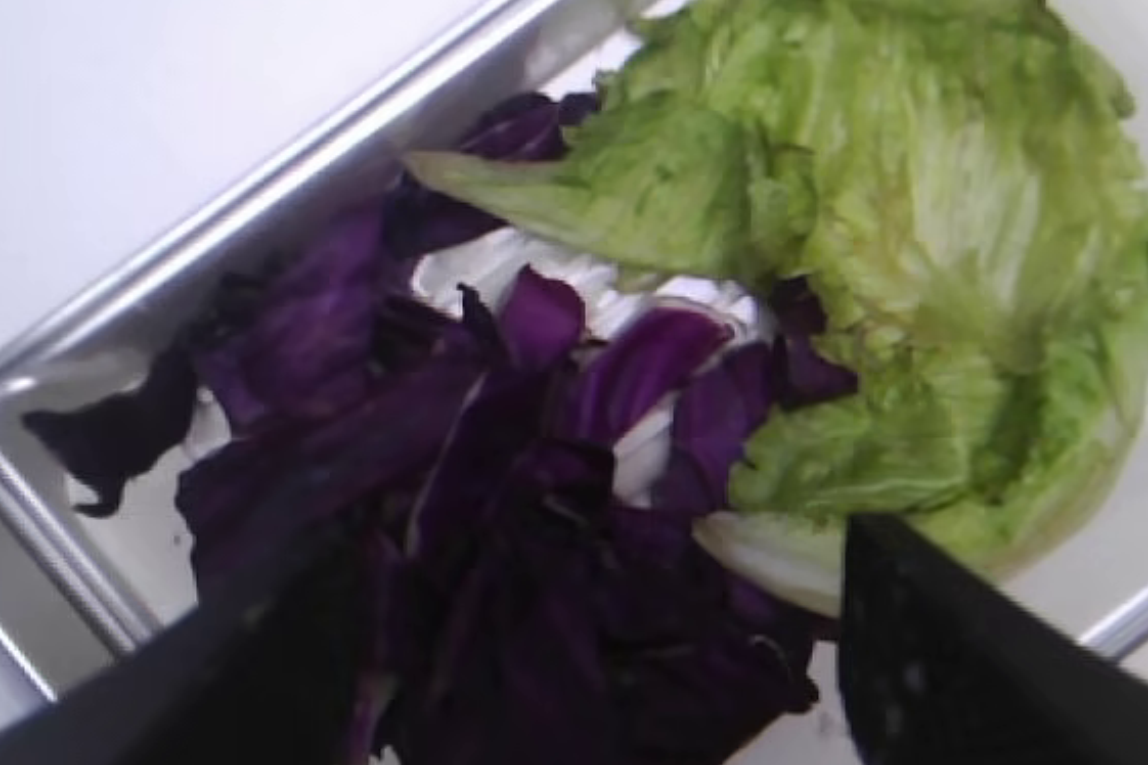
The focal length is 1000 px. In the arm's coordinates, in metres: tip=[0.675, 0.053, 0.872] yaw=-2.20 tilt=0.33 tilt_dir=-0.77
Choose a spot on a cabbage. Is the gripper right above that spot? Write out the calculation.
Cabbage: pixel (533, 592)
Where the gripper would land: (582, 506)
Offset right in the picture ~ -0.009 m
Offset up in the picture ~ -0.014 m
Picture right, in the arm's axes = (cos(yaw), sin(yaw)) = (cos(-2.20), sin(-2.20)) = (-0.589, -0.808)
Picture up, in the arm's axes = (-sin(yaw), cos(yaw)) = (0.808, -0.589)
Move = offset right * picture right + offset up * picture up = -0.009 * (-0.589, -0.808) + (-0.014) * (0.808, -0.589) = (-0.006, 0.016) m
New position = tip + move = (0.675, 0.053) + (-0.006, 0.016) = (0.669, 0.069) m
Length of the move = sqrt((-0.006)**2 + 0.016**2) = 0.017 m
Lined up (within 0.02 m)? 0.017 < 0.02, so yes
